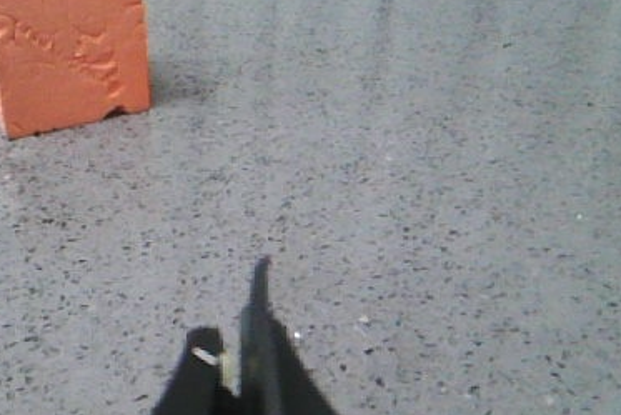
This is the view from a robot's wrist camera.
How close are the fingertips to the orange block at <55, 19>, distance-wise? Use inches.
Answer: 9.1in in a straight line.
